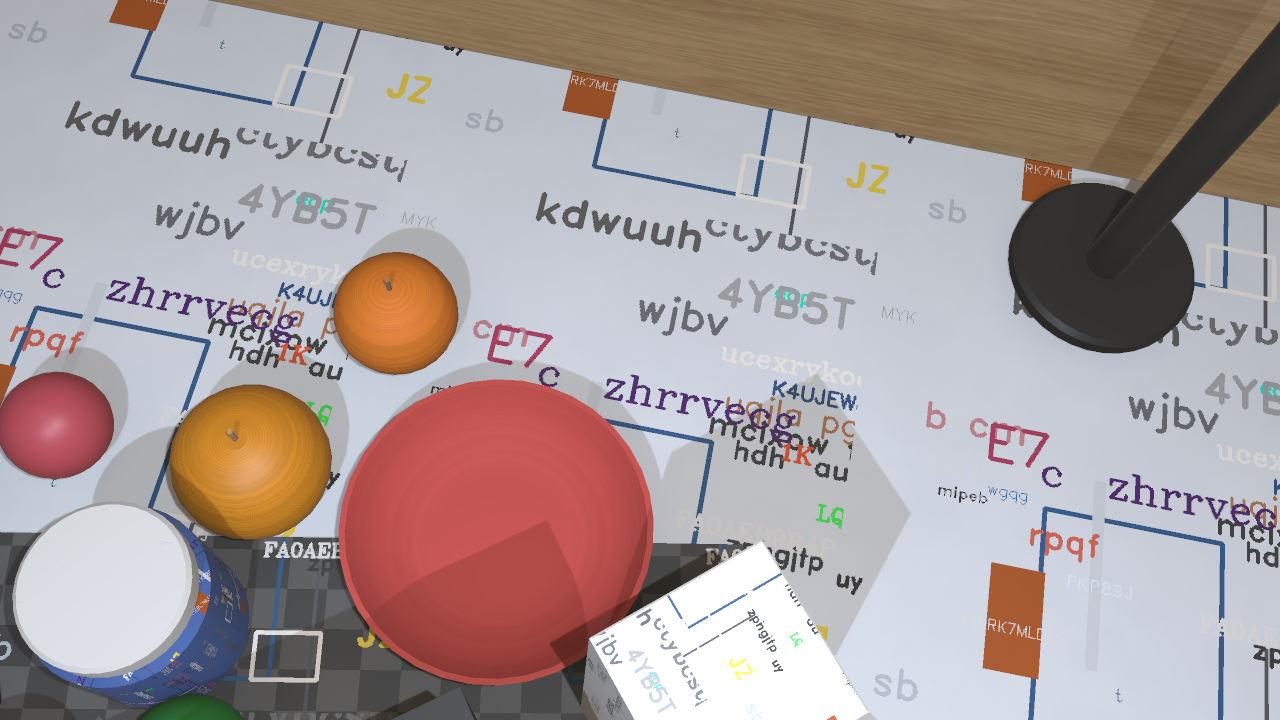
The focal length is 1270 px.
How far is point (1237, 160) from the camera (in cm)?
156.3
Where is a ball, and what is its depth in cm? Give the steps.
Location: (55, 425)
Endpoints: (57, 372), (57, 478)
Size in pixels = 478 - 372 = 106 px
True size ≈ 5.2 cm
Depth = focal length · true size / size in pixels = 1270 · 5.2 / 106 = 62.3 cm
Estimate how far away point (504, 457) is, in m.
0.66
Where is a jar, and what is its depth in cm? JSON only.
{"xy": [130, 605], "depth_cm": 52.8}
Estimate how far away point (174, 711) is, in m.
0.56
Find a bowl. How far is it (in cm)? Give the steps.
Location: (495, 531)
Endpoints: (383, 640), (607, 422)
Size in pixels = √((607 - 383)² + (640 - 422)²) = 313 px
True size ≈ 15.3 cm
Depth = focal length · true size / size in pixels = 1270 · 15.3 / 313 = 62.1 cm
